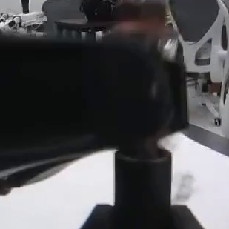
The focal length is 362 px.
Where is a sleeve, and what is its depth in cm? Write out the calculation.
Position in the image: (141, 202)
Endpoints: (113, 208), (170, 208)
Size in pixels = 170 − 113 = 57 px
Real size ≈ 1.8 cm
Distance from the camera = focal length × real size ÷ size in pixels = 362 × 1.8 ÷ 57 = 11.4 cm
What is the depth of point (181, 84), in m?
0.111
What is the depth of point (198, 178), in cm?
62.1
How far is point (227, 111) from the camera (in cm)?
183.5
